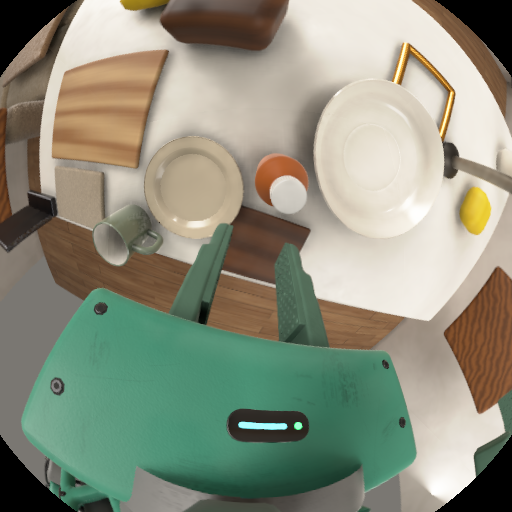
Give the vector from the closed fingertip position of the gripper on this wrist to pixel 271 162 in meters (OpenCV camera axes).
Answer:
(0.014, -0.069, 0.006)

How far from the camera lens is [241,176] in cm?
22.4

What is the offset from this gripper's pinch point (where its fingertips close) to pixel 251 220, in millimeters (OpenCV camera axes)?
(-6, -37, 119)

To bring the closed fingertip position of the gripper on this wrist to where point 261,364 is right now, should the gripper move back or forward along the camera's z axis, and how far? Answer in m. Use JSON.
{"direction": "back", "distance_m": 0.104}

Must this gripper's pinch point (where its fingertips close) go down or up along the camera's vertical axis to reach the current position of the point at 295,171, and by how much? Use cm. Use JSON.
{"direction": "up", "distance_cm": 5.9}

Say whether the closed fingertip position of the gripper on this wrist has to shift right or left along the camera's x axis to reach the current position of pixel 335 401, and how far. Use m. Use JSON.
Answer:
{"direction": "right", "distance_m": 0.021}

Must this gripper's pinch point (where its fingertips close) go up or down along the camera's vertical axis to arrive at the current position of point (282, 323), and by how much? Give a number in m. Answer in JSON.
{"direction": "down", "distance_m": 0.048}

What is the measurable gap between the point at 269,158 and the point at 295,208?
2.65 inches

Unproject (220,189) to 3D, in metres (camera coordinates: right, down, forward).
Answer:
(-0.049, -0.091, 0.244)

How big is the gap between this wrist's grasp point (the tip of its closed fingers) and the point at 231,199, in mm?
121

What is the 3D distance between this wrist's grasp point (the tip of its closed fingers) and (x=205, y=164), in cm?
14.9

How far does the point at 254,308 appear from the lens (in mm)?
1472

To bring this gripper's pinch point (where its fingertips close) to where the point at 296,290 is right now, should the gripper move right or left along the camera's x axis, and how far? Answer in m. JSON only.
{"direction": "right", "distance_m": 0.020}

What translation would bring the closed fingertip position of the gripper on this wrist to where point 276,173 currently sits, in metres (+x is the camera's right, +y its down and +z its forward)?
(0.017, -0.056, 0.001)

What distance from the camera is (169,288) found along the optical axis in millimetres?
1392

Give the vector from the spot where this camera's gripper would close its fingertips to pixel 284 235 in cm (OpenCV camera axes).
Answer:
(4.3, -1.7, 13.1)

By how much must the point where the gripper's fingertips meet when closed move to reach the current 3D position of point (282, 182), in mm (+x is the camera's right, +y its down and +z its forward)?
(18, -36, -27)

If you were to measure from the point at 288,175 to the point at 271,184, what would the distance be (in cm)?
1.5

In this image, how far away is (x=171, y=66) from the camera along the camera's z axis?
14.3cm
